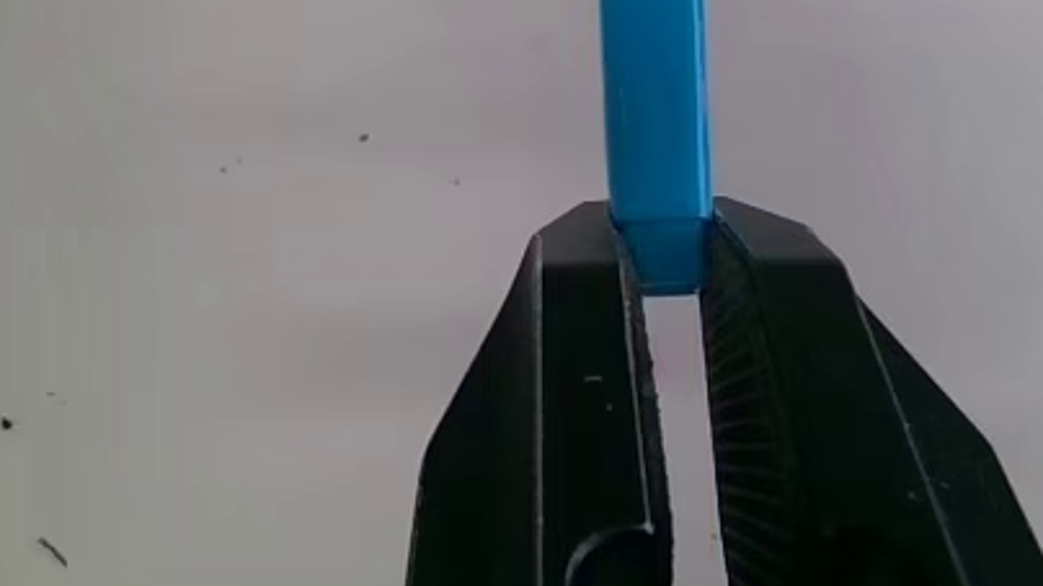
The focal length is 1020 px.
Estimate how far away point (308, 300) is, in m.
0.182
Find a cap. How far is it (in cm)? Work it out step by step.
Pixel: (654, 112)
Edge pixels: (604, 122), (708, 118)
Apparent size = √((708 - 604)² + (122 - 118)²) = 104 px
Physical size ≈ 1.0 cm
Distance = focal length × physical size / apparent size = 1020 × 1.0 / 104 = 9.8 cm
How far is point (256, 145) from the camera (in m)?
0.189
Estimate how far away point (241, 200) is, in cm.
18.5
